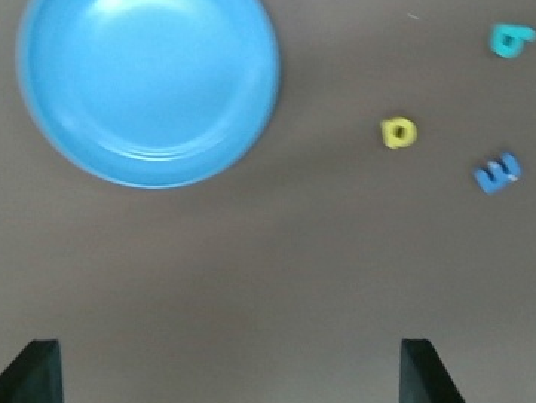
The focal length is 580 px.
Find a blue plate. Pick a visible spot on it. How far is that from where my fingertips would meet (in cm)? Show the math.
Where the fingertips would meet: pixel (232, 352), depth: about 16.4 cm
Blue plate: pixel (150, 64), depth: about 46.4 cm
Ahead = object depth - fingertip depth = 46.4 - 16.4 = 30.0 cm
Right of the fingertips: about -8.5 cm
Down from the fingertips: about -11.8 cm
Straight-line distance = sqrt(ahead^2 + right^2 + down^2) = sqrt(30.0^2 + (-8.5)^2 + (-11.8)^2) = 33.3 cm
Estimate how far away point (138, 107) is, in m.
0.473
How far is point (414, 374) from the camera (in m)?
0.132
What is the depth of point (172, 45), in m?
0.461
